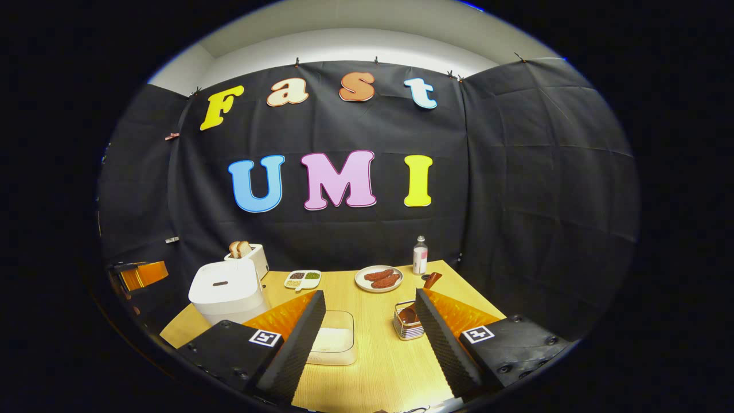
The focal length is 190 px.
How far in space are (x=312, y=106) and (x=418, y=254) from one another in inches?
38.52

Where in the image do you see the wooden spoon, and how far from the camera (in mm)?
(429,282), 428 mm

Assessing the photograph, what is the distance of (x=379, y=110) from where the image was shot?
90.2 cm

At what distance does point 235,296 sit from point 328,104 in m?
1.020

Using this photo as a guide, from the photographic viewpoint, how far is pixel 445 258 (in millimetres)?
1051

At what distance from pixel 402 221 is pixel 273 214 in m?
0.674

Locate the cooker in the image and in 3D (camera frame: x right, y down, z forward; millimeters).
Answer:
(226, 292), at (-385, 252, 336)

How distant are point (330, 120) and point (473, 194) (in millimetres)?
964

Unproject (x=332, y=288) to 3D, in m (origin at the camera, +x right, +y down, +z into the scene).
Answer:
(-0.147, 0.357, 0.672)

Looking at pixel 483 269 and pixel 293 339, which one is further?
pixel 483 269

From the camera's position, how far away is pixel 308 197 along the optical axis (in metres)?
0.859

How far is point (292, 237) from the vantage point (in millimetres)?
866

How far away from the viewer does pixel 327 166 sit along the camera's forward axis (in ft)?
2.809

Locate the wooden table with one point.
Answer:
[378,367]

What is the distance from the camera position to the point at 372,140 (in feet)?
2.937

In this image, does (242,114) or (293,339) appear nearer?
(293,339)

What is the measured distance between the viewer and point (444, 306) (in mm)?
102

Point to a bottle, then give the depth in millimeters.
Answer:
[420, 255], 732 millimeters

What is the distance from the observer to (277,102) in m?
0.731

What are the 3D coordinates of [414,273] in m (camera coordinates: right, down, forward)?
(0.204, 0.319, 0.761)

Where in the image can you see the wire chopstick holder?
(406, 327)

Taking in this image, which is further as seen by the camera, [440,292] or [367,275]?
[367,275]
